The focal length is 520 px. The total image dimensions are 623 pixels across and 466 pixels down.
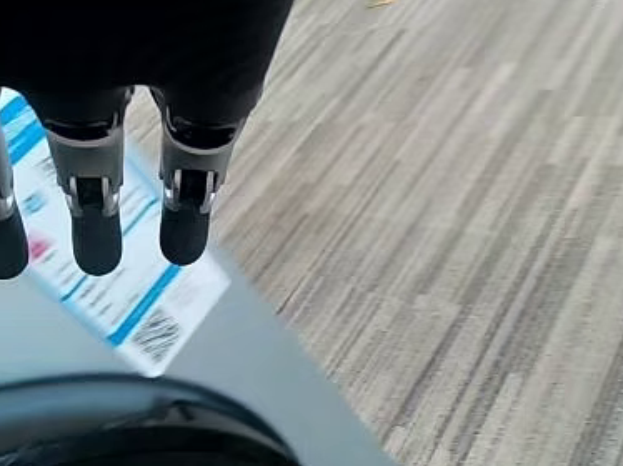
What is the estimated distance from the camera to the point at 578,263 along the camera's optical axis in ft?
2.598

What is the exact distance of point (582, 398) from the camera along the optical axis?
65.9 cm

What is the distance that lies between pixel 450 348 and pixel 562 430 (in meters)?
0.162

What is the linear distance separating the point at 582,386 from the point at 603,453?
0.081 meters

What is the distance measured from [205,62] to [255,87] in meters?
0.013

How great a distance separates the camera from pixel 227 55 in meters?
0.063

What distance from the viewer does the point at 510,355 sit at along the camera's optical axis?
72.1 cm

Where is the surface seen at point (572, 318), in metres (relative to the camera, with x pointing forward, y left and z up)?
(0.737, -0.337, -0.113)

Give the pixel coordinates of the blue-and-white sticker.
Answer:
(119, 275)

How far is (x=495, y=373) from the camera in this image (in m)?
0.708

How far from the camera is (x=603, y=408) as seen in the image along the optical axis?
64.4 cm

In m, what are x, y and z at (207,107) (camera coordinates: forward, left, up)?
(0.075, 0.015, 0.018)

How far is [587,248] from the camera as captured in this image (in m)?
0.803

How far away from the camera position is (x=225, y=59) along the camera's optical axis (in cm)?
6.4
